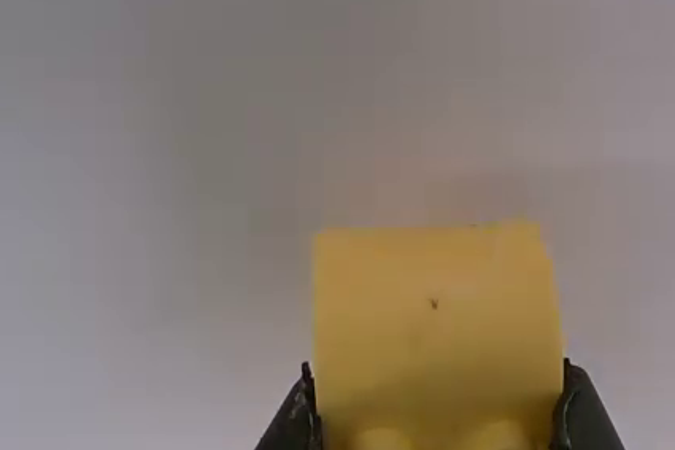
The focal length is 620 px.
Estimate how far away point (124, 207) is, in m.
0.105
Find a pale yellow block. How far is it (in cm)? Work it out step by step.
Location: (440, 337)
Endpoints: (316, 393), (559, 393)
Span in the image = 559 - 316 = 243 px
Real span ≈ 3.2 cm
Distance from the camera = focal length × real span / span in the image = 620 × 3.2 / 243 = 8.2 cm
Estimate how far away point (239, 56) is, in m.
0.097
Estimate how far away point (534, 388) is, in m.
0.081
